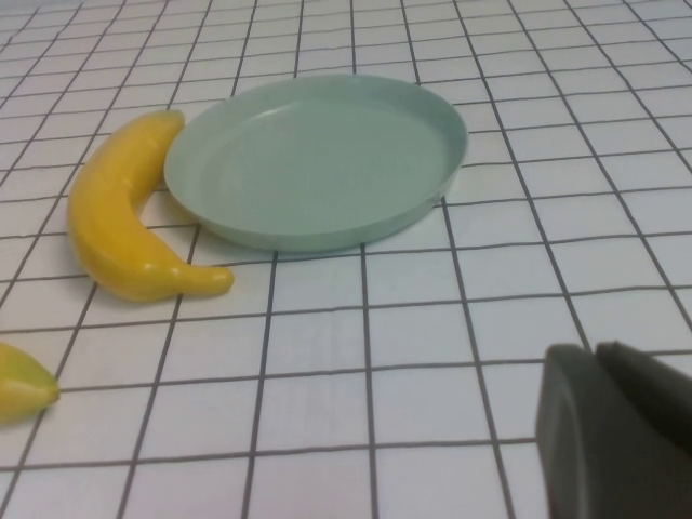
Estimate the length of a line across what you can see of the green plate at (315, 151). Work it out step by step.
True size ≈ 18.3 cm
Edges: (165, 163), (461, 163)
Size in pixels = 461 − 165 = 296 px
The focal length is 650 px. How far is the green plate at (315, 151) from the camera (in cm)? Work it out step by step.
Depth = focal length × true size / size in pixels = 650 × 18.3 / 296 = 40.2 cm
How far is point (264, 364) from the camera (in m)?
0.306
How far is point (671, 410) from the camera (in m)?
0.093
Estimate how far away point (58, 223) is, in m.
0.415
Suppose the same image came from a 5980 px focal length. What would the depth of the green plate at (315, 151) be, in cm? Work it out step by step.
Depth = focal length × true size / size in pixels = 5980 × 18.3 / 296 = 369.7 cm
